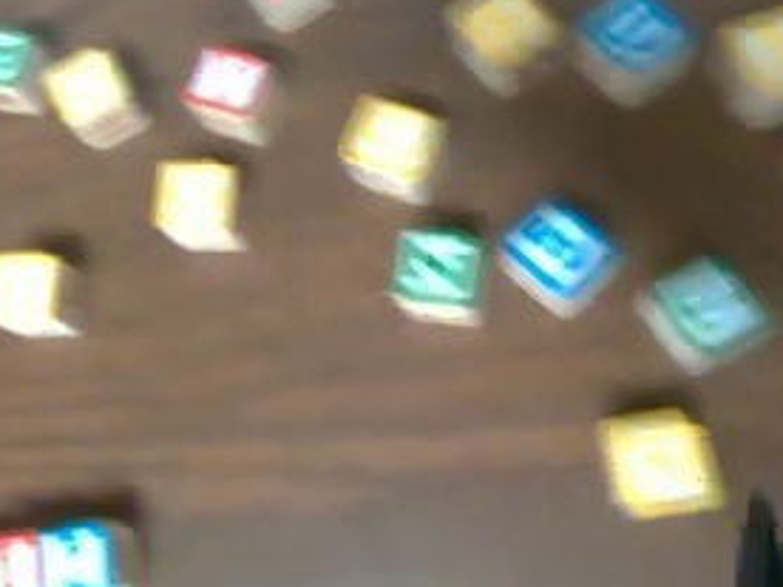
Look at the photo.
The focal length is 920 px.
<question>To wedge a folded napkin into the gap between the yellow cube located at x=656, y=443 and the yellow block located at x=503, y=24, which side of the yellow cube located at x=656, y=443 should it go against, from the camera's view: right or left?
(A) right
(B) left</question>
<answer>B</answer>
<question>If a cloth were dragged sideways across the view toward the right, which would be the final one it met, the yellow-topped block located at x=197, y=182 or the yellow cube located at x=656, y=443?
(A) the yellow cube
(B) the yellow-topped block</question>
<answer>A</answer>
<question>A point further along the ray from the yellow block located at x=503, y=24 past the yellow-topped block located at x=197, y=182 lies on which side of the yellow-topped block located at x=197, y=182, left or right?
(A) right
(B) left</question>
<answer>B</answer>
